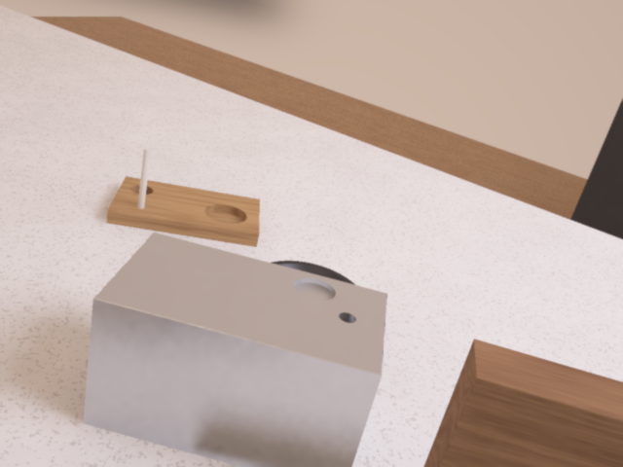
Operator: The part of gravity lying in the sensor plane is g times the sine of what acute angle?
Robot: ~65 degrees
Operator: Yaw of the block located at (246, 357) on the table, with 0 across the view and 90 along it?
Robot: ~8 degrees
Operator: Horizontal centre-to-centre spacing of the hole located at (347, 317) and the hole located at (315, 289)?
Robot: ~3 cm
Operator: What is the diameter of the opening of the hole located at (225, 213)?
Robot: ~4 cm
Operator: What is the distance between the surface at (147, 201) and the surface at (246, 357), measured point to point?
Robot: ~29 cm
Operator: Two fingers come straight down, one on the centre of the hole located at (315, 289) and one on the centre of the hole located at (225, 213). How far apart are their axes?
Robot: ~22 cm
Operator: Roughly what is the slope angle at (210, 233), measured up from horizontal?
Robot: ~90 degrees
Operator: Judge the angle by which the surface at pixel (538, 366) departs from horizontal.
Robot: ~0 degrees
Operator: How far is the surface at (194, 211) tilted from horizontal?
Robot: ~0 degrees
